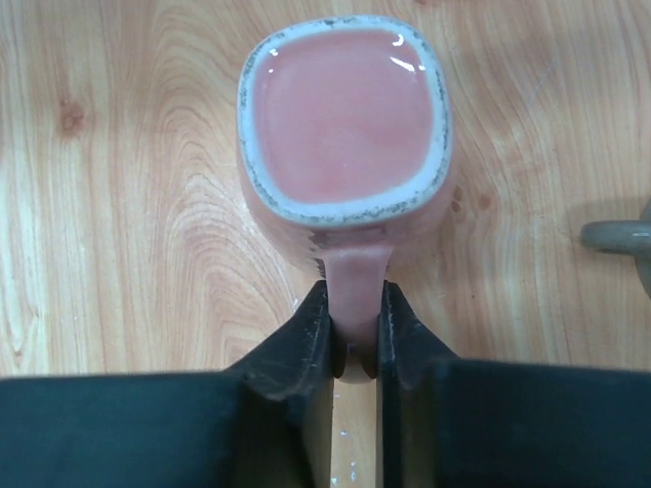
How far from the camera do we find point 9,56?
20.2 centimetres

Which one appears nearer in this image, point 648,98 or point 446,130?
point 446,130

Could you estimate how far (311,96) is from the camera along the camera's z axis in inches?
3.59

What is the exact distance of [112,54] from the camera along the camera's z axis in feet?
0.640

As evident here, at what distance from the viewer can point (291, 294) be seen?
6.96 inches

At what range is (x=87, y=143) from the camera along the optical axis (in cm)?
19.3

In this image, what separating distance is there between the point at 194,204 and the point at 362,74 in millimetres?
114

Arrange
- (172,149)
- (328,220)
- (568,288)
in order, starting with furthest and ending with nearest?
(172,149), (568,288), (328,220)

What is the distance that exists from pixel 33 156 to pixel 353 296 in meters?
0.168

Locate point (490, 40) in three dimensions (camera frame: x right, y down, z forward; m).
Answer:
(0.067, -0.083, 0.173)

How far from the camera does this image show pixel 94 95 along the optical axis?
195 mm

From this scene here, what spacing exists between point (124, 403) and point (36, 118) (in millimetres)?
208

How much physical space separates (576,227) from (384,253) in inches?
4.17

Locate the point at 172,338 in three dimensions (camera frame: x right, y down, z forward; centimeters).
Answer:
(-6.1, 3.8, 18.2)

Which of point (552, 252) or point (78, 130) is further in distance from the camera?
point (78, 130)

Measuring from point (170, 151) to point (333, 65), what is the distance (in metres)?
0.118

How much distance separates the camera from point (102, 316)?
0.187 m

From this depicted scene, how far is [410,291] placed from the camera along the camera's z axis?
0.170 metres

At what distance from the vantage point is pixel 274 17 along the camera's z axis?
0.612 ft

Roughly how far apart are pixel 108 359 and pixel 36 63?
13.3 cm

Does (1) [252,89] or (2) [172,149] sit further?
(2) [172,149]

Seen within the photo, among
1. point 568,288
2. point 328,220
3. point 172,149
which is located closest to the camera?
point 328,220

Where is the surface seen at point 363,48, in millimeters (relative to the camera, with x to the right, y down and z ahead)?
(8, -40, 90)
